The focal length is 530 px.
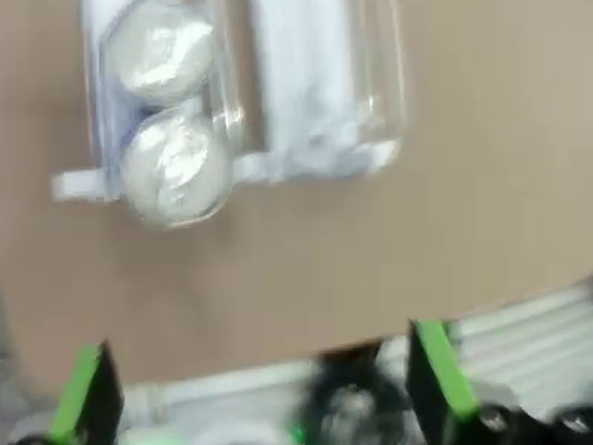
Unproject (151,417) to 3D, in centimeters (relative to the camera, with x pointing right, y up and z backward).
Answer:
(-15.0, -20.9, -52.8)

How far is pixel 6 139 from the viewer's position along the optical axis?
322 mm

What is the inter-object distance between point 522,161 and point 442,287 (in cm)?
13.6

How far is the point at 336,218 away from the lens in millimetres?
407

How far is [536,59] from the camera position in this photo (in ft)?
1.47

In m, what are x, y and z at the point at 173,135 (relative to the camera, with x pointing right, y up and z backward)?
(-0.053, 0.037, -0.223)

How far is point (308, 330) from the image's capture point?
41.6cm

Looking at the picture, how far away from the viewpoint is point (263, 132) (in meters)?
0.37

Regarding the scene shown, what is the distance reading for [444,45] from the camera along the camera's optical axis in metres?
0.41

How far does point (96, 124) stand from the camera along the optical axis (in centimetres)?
33.9

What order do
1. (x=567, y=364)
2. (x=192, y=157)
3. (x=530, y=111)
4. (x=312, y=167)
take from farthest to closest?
(x=567, y=364) → (x=530, y=111) → (x=312, y=167) → (x=192, y=157)

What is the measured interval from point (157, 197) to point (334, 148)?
188 mm

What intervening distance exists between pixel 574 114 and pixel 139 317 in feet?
1.43

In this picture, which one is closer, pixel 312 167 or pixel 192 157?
pixel 192 157

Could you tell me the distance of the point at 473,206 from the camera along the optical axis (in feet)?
1.46

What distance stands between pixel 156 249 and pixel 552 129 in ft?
1.22

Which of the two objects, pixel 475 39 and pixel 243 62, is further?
pixel 475 39

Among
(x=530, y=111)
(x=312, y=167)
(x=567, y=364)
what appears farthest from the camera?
(x=567, y=364)

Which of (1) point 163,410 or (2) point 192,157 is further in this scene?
(1) point 163,410

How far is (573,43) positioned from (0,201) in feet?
1.71

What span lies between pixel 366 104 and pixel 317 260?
0.411 feet

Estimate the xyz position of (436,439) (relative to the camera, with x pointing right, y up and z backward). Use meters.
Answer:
(0.031, -0.048, -0.109)

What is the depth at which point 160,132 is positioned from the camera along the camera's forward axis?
0.22m
